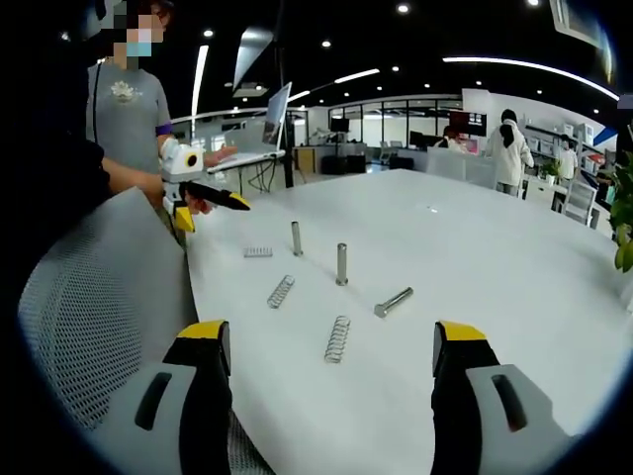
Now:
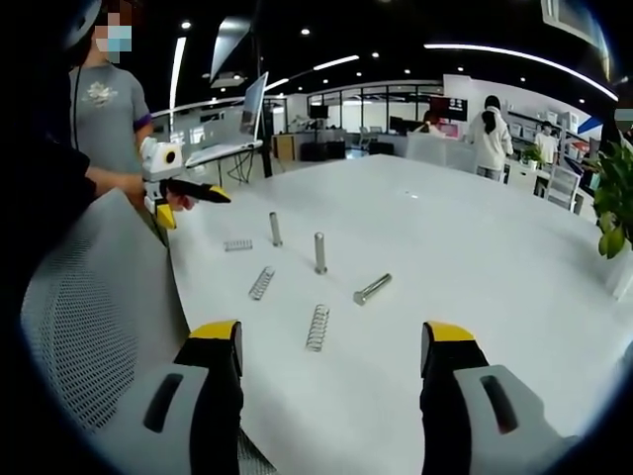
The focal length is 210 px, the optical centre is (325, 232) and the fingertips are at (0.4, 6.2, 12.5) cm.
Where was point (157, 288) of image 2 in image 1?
[172, 289]
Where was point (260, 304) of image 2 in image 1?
[278, 312]
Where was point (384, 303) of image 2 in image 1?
[404, 316]
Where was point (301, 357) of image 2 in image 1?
[318, 368]
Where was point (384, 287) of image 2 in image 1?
[405, 300]
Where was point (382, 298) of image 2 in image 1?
[402, 311]
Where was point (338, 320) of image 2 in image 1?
[359, 332]
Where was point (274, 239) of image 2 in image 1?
[295, 249]
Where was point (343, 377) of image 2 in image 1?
[361, 389]
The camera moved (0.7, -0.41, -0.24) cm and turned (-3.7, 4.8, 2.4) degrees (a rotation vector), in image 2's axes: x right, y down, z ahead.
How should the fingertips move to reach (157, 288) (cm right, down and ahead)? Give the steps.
In image 1: (172, 289)
Lens distortion: too large to triangulate
Estimated depth ≈ 22.3 cm
Right of the camera ≈ -24.4 cm
Down from the camera ≈ 8.1 cm
Offset = (right, down, depth) − fingertips = (-24.4, 8.1, 22.3) − (0.4, 6.2, 12.5) = (-24.8, 1.9, 9.8) cm
Between the fingers? no
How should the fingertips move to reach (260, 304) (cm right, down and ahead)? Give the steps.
In image 1: (278, 312)
Lens distortion: small
Without the rotation = (278, 312) rotated by (3.7, -4.8, -2.4) degrees = (264, 301)
Parallax in x = 264 − 260 = 4 px, too small to triangulate
Estimated depth ≈ 23.0 cm
Right of the camera ≈ -7.7 cm
Down from the camera ≈ 8.5 cm
Offset = (right, down, depth) − fingertips = (-7.7, 8.5, 23.0) − (0.4, 6.2, 12.5) = (-8.1, 2.3, 10.5) cm
Between the fingers? no
